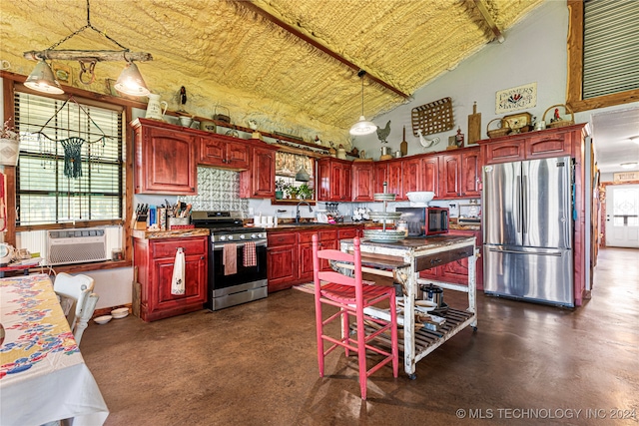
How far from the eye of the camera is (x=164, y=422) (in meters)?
1.74

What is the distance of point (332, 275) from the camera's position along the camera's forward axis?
6.70 ft

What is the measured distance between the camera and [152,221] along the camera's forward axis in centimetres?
368

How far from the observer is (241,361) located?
2.44 meters

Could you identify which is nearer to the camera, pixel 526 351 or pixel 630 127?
pixel 526 351

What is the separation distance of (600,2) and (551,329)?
462 cm

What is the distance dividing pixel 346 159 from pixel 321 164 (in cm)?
80

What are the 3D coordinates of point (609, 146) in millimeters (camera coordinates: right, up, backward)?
(6428, 1483, -6512)

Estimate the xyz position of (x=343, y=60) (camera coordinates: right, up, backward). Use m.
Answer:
(0.40, 2.48, -4.76)

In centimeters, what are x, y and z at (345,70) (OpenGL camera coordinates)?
(46, 250, -515)

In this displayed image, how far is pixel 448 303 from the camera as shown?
388cm

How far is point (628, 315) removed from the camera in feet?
11.4

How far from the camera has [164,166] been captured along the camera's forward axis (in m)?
3.70

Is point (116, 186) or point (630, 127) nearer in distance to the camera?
point (116, 186)

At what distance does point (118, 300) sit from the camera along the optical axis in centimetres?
361

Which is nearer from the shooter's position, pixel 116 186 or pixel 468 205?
pixel 116 186

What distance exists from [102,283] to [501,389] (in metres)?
4.15

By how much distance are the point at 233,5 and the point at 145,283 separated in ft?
11.1

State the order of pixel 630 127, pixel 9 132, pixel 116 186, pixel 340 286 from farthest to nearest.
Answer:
pixel 630 127 → pixel 116 186 → pixel 9 132 → pixel 340 286

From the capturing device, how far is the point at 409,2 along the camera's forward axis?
13.6 feet

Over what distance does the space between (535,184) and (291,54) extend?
13.1 ft

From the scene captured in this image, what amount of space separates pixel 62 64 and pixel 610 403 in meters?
5.68

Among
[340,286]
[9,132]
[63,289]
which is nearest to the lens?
[63,289]
